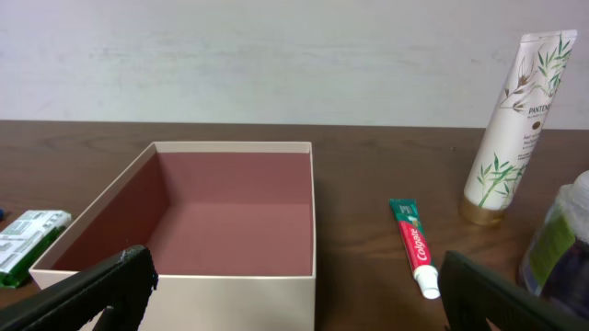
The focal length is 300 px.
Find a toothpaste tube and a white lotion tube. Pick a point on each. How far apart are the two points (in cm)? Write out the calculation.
Toothpaste tube: at (403, 206), depth ≈ 37.1 cm
White lotion tube: at (512, 133), depth ≈ 29.4 cm
Offset in the image plane ≈ 11.5 cm
Depth offset = 37.1 - 29.4 = 7.7 cm
Total distance = √(offset in the image plane² + depth offset²) = √(11.5² + 7.7²) = 13.8 cm
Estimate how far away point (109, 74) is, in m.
0.59
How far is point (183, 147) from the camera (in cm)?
34.7
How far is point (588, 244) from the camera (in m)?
0.21
